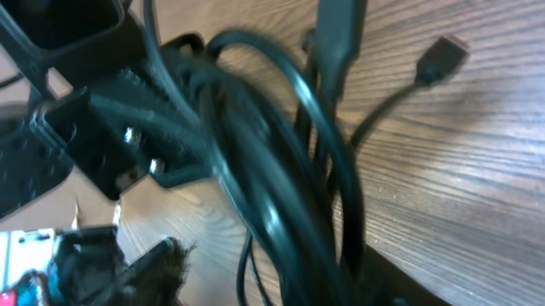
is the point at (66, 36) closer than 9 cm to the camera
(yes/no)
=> No
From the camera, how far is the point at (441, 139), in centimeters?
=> Roughly 20.4 cm
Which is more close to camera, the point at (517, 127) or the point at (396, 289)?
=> The point at (396, 289)
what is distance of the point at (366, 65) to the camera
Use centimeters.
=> Roughly 25.4 cm
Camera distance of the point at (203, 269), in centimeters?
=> Roughly 44.2 cm
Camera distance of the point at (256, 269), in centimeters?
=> Roughly 34.2 cm
